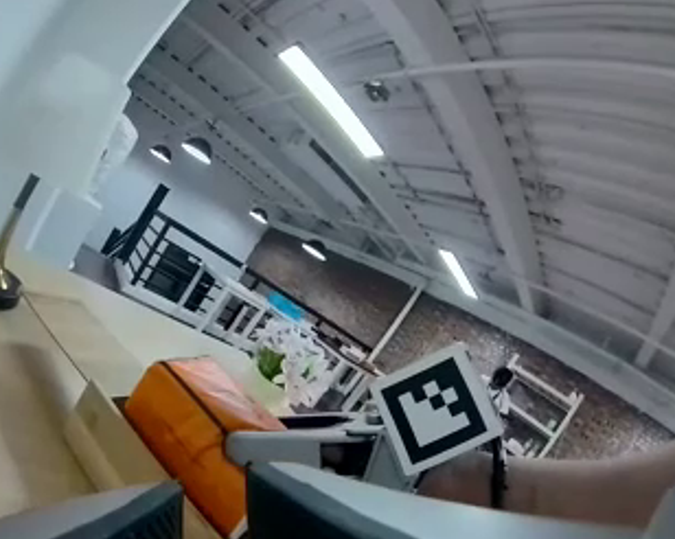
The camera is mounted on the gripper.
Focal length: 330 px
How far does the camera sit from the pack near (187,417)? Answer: 0.232 m
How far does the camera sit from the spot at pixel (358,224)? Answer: 5.027 m
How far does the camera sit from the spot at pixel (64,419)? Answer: 0.245 m
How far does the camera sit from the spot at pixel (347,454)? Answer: 0.217 m
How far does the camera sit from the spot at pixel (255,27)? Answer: 2.673 m
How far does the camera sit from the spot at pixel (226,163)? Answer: 4.839 m
